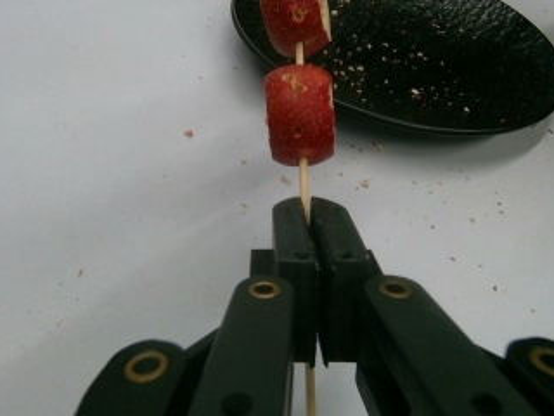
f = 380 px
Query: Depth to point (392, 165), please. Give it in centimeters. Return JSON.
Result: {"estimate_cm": 19.1}
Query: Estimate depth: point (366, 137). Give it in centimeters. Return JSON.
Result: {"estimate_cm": 20.1}
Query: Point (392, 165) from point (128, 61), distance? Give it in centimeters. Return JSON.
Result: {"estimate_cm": 15.9}
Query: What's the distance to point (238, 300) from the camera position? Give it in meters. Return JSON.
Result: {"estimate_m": 0.069}
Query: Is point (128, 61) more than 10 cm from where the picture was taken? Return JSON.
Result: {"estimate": true}
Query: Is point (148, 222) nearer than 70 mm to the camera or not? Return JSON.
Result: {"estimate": false}
